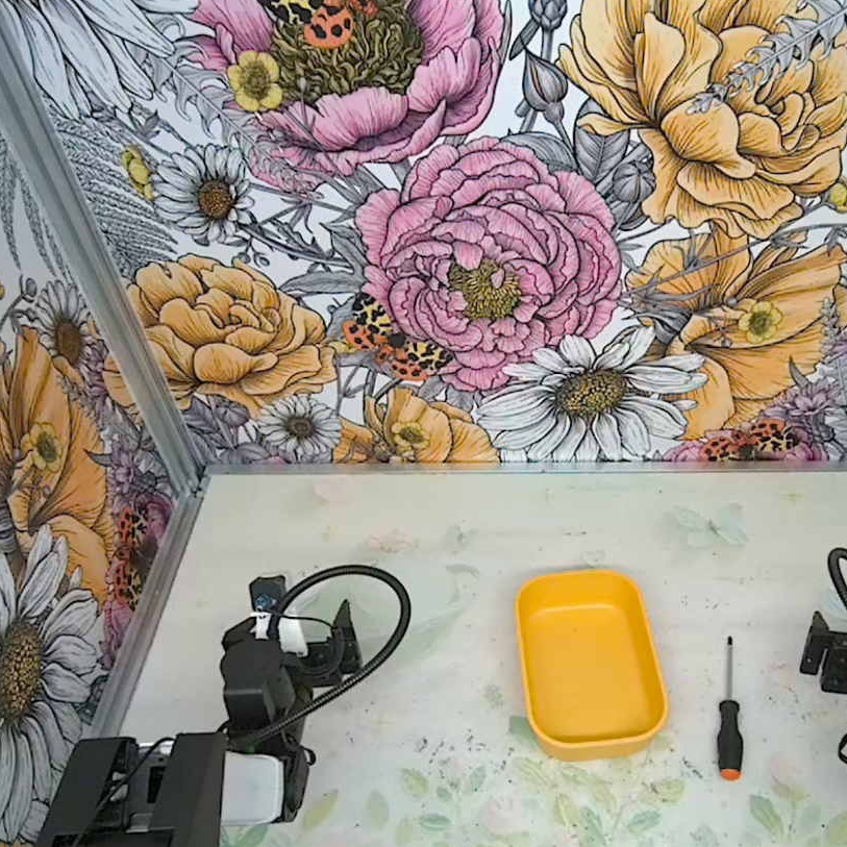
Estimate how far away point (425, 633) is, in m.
1.05
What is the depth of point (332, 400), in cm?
119.1
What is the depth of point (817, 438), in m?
1.25
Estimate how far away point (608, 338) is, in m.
1.10
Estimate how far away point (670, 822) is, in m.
0.89
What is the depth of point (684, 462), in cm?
128.4
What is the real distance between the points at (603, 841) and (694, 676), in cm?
24.3
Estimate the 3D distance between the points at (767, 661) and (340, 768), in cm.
55.1
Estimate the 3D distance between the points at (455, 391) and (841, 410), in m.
0.58
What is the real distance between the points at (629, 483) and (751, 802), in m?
0.52
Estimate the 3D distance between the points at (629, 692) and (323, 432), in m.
0.62
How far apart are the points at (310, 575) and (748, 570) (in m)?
0.62
